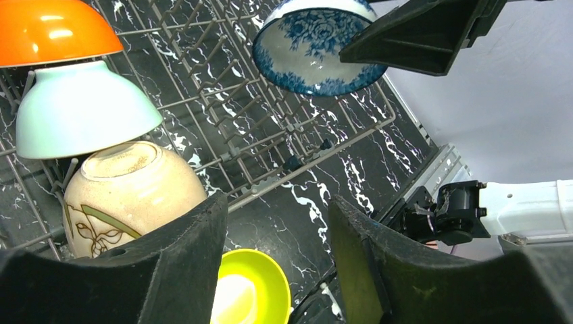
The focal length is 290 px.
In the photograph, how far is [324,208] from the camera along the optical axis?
47.1cm

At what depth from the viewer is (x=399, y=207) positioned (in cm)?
55.2

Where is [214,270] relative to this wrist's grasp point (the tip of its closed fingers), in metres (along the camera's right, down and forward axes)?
(-0.025, 0.026, -0.029)

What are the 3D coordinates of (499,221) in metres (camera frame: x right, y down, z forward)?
(0.301, 0.078, 0.398)

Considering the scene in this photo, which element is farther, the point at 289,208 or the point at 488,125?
the point at 488,125

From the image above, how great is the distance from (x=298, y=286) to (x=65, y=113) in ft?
1.107

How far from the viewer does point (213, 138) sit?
41.7 centimetres

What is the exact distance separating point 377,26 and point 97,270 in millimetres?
219

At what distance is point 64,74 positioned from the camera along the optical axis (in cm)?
22.9

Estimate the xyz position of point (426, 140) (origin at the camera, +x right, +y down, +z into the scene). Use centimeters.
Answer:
(34.6, -5.9, 69.3)

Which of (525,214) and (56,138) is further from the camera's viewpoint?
(525,214)

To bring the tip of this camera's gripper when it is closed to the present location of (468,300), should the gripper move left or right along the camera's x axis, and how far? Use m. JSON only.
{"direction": "right", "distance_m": 0.030}

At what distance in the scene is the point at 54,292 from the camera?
1.59 inches

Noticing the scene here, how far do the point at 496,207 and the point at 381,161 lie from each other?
21.4 centimetres

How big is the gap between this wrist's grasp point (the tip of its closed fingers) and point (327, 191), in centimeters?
34.6

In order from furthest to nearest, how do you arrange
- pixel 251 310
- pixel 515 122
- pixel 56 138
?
pixel 515 122
pixel 251 310
pixel 56 138

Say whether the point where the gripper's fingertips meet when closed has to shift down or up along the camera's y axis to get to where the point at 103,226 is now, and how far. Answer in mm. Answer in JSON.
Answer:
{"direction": "down", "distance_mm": 25}

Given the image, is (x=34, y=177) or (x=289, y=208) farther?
(x=289, y=208)

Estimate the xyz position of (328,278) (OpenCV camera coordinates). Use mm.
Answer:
(70, 171, 437)

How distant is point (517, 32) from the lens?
0.527m

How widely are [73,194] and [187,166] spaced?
8.7 centimetres

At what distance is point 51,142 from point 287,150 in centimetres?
31.4

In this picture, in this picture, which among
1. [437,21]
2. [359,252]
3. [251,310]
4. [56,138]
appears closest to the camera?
[359,252]

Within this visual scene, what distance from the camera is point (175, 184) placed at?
0.232 meters

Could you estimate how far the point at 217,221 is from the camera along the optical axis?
125mm

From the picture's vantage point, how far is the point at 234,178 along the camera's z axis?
1.358ft

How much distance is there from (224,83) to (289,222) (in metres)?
0.237
